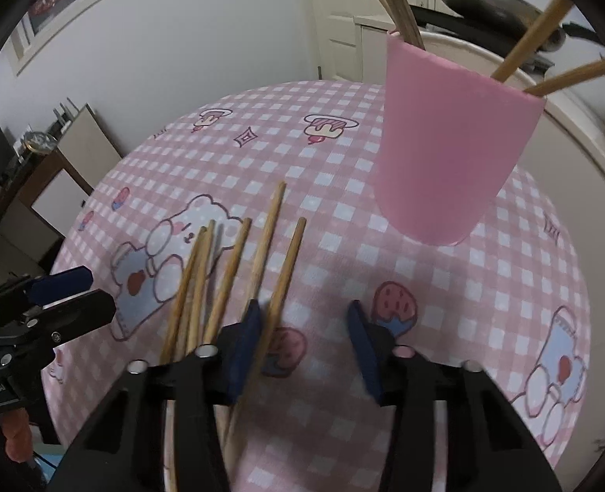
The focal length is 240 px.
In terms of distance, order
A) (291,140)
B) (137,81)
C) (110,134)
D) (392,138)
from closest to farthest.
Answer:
(392,138) < (291,140) < (137,81) < (110,134)

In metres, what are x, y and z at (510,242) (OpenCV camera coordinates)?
(0.150, -0.003, 0.127)

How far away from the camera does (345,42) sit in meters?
0.92

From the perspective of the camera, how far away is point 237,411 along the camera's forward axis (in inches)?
4.05

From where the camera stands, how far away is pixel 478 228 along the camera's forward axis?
136 millimetres

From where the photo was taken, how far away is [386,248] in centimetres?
13.9

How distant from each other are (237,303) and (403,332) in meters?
0.09

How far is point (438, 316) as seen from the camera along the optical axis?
4.50 inches

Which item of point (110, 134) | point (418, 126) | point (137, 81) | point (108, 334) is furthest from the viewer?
point (110, 134)

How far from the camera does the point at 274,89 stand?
0.867 feet

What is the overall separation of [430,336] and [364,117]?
200mm

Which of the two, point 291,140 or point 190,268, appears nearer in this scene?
point 190,268

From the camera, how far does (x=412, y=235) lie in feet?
0.46

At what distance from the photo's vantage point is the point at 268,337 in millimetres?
122

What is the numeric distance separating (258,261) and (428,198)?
10.2cm

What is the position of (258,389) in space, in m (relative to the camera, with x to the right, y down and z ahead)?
(-0.023, 0.074, 0.109)

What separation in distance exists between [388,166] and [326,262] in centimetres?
6.5

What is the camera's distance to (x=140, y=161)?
0.23m

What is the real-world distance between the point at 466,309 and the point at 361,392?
2.97 inches

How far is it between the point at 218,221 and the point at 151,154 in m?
0.16

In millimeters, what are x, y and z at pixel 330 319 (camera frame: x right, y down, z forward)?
(15, 39, 123)

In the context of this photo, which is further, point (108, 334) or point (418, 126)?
point (108, 334)

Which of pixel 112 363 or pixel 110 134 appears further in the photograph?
pixel 110 134
